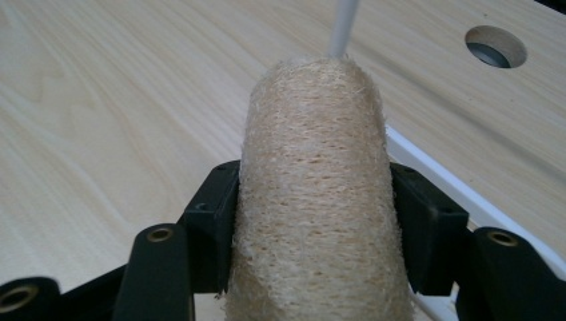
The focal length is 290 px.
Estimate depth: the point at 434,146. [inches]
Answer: 7.5 in
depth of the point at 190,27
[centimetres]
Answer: 23.2 cm
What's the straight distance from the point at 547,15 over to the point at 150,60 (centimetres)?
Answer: 33.7 cm
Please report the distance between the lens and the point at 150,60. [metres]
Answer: 0.214 m
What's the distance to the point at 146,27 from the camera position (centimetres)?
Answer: 23.0 cm
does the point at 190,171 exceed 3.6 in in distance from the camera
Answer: yes
